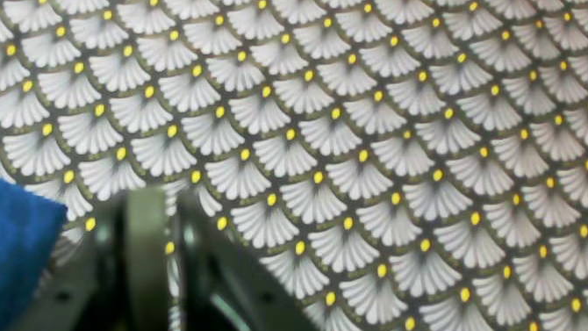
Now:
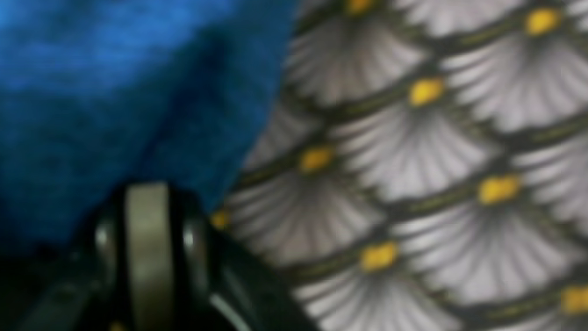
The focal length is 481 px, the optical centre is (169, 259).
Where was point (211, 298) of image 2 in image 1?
on the gripper
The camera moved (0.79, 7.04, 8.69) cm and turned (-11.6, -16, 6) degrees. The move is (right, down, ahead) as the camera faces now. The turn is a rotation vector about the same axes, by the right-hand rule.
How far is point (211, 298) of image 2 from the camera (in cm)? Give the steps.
In image 1: it moves with the camera, so can't triangulate
Depth ~ 8.7 cm
